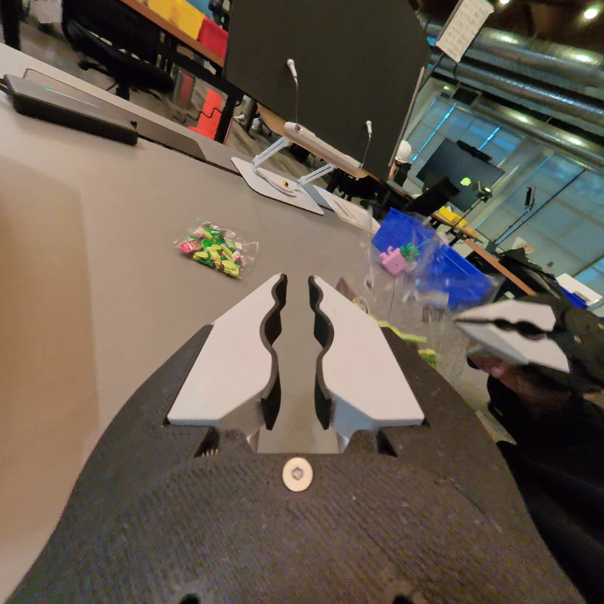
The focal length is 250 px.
Measured in 3D, the distance from the blue bin at [434, 261] to the grey bench at [98, 228] is 386 millimetres.
The camera is separated from the dark panel at [327, 75] by 458 millimetres.
Checking the white stand at [281, 183] against the grey bench at [98, 228], the farther from the camera turns out to be the white stand.
From the viewpoint of this photo, point [369, 193] is 2911 millimetres away.
The blue bin at [434, 261] lies at roughly 340 millimetres from the camera.
Point [254, 299] lies at roughly 110 millimetres from the camera.
Point [480, 68] appears at a camera distance of 4537 millimetres.
The distance between the camera and point [417, 601] comes out to 37 millimetres.
